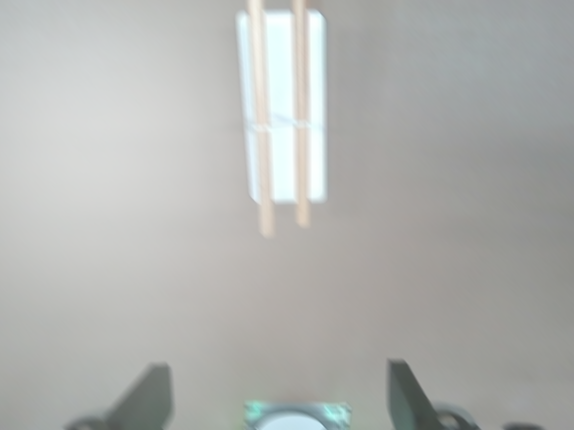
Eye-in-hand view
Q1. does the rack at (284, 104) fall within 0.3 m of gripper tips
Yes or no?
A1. No

